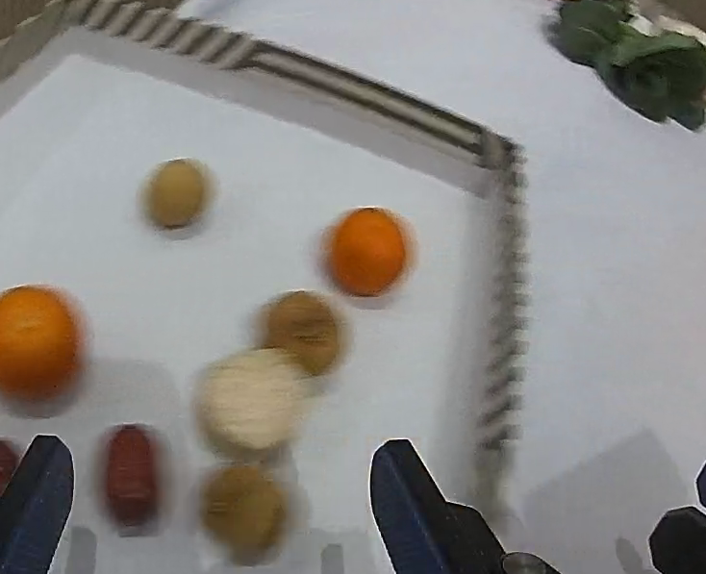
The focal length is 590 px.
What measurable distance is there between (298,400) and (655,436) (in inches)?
6.83

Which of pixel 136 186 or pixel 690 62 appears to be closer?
pixel 136 186

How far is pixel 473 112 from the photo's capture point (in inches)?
13.17

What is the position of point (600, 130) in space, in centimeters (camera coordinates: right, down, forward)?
(17.8, -10.8, 38.1)

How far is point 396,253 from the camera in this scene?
0.690 feet

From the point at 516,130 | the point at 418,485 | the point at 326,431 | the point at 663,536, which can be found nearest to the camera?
the point at 418,485

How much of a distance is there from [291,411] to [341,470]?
0.100ft

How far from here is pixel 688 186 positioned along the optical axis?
387mm

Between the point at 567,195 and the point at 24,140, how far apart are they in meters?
0.277

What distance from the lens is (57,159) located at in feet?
0.710

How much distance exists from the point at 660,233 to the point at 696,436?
134 mm

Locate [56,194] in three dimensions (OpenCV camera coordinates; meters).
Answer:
(-0.113, -0.037, 0.206)

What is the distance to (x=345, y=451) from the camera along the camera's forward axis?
18.5cm

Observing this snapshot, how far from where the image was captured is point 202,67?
259mm

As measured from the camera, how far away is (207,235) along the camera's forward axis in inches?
8.55

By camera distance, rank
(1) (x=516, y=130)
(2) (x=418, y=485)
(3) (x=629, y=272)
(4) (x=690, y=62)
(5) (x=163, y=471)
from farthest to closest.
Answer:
(4) (x=690, y=62), (1) (x=516, y=130), (3) (x=629, y=272), (5) (x=163, y=471), (2) (x=418, y=485)

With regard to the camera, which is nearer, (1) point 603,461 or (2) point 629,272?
(1) point 603,461

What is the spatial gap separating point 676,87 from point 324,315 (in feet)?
1.458

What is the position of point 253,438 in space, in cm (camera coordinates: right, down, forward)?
(-2.7, 4.2, 15.8)

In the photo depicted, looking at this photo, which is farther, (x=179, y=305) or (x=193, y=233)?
(x=193, y=233)

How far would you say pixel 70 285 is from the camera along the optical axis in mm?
186

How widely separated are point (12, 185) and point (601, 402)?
258mm

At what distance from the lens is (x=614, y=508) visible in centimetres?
20.9
